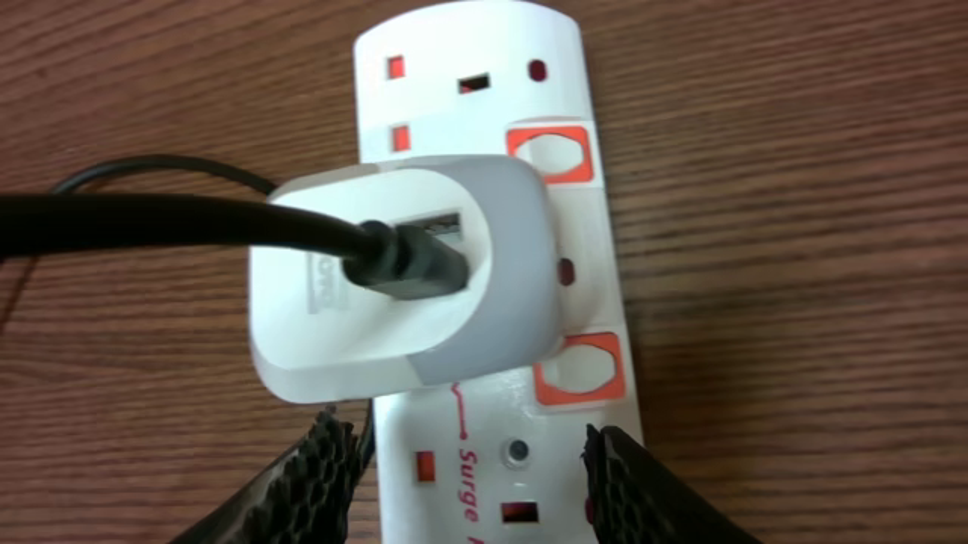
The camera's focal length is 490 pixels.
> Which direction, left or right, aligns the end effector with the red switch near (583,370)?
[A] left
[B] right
[B]
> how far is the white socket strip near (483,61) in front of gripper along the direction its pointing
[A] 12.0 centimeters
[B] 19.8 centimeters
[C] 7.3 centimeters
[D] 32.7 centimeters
[C]
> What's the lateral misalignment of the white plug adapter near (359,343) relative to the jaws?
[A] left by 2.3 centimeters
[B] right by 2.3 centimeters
[A]
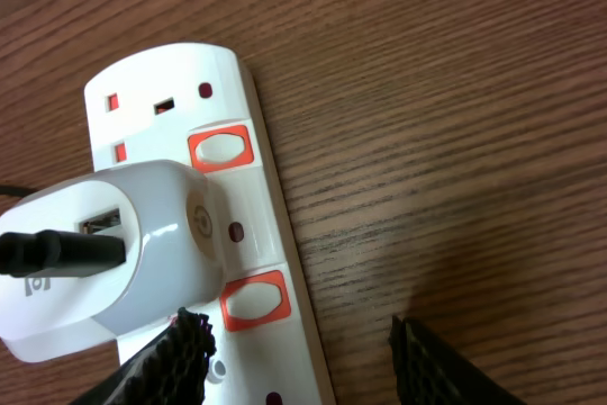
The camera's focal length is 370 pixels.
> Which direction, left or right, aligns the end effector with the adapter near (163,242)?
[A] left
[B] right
[A]
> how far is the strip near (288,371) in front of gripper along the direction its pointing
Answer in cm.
1.0 centimeters
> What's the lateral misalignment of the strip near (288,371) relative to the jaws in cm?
Left by 0.6 centimeters
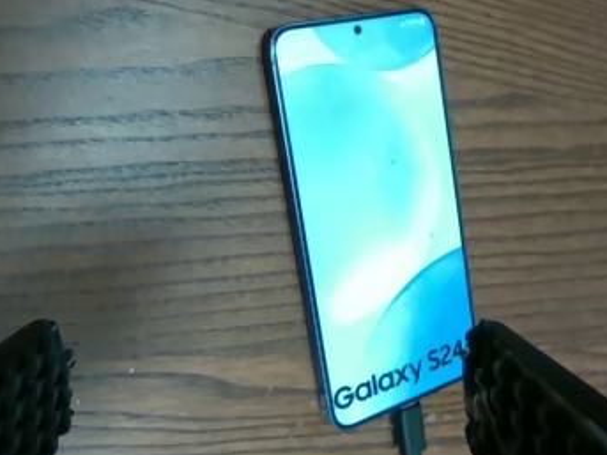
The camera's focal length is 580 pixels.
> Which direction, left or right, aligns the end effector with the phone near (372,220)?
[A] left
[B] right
[B]
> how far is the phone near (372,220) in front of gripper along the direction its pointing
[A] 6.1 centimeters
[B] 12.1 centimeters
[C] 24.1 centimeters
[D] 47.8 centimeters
[B]
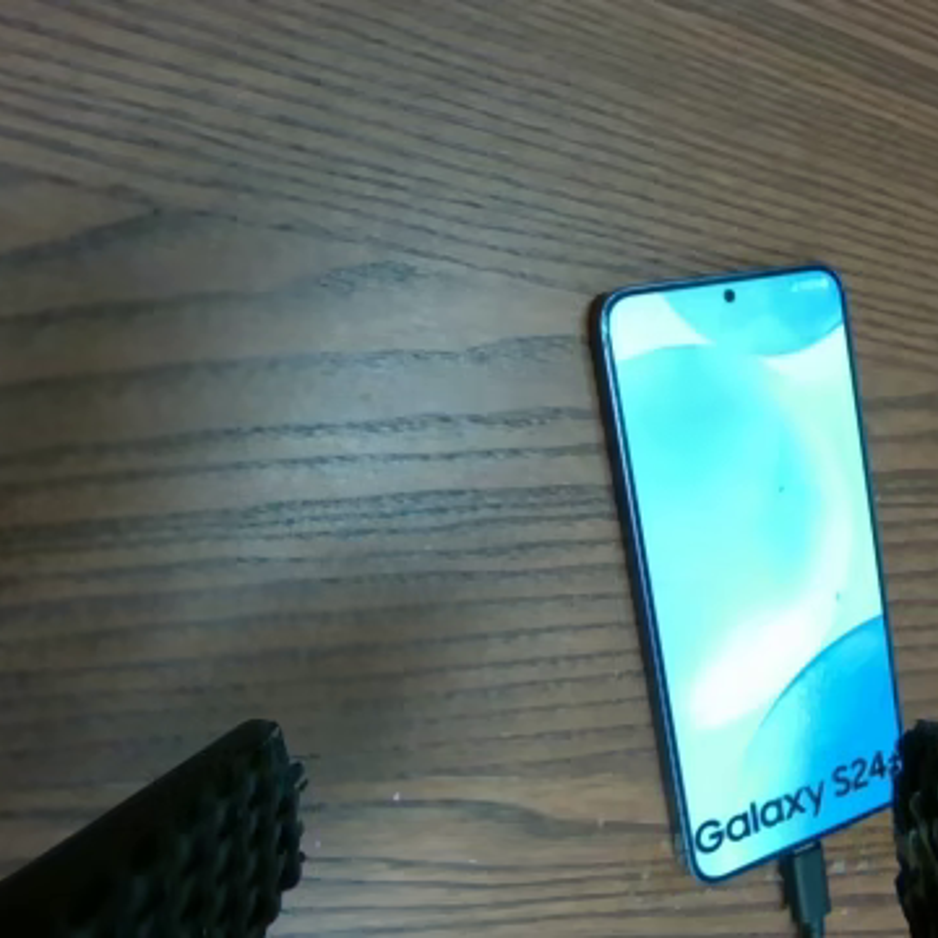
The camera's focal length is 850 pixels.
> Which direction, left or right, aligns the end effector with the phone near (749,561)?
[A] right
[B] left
[A]
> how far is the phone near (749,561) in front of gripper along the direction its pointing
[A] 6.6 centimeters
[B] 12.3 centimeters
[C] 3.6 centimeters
[B]
